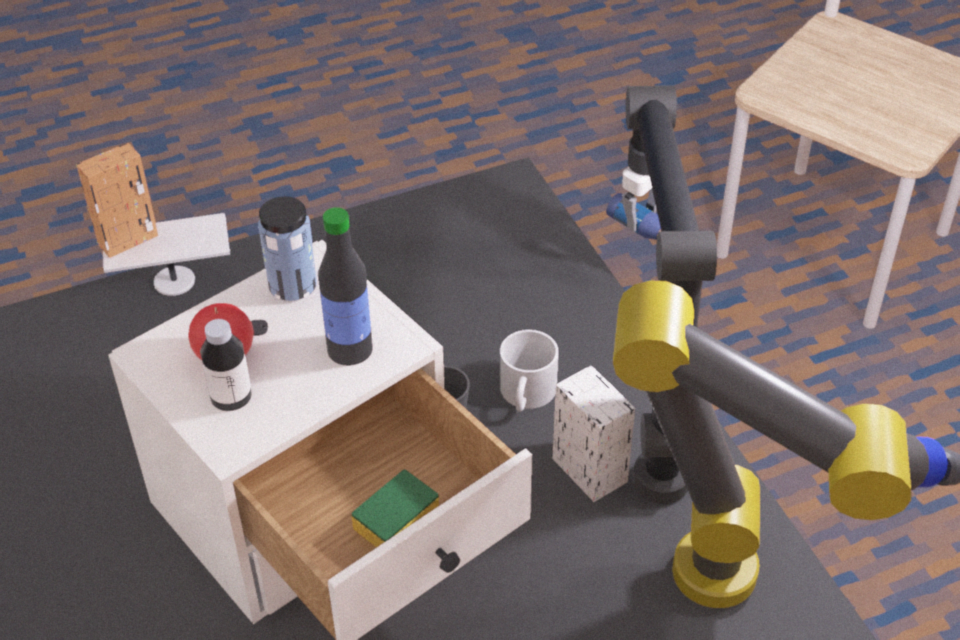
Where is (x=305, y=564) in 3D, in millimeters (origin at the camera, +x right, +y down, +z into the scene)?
(-205, 287, 1670)

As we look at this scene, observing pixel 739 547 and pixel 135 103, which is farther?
pixel 135 103

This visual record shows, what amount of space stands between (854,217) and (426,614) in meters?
1.891

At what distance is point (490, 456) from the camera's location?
182.3 cm

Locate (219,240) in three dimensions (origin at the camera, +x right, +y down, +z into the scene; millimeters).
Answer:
(-426, -130, 2326)

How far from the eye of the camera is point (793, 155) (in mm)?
3587

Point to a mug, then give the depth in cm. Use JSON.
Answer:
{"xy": [528, 358], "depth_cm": 223.6}

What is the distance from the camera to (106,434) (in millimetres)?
2164

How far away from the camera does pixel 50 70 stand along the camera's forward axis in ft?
12.701

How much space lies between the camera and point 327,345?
1829 millimetres

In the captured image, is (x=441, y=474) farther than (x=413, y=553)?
Yes

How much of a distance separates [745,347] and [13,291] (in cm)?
166.8

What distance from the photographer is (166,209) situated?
3.465 m

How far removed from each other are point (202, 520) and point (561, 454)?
1.756 ft

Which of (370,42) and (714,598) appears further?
(370,42)

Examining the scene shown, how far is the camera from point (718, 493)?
1.799m

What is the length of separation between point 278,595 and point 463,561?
0.933ft

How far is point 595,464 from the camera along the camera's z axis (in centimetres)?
200.7

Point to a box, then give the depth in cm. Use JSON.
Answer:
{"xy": [592, 433], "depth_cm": 197.2}
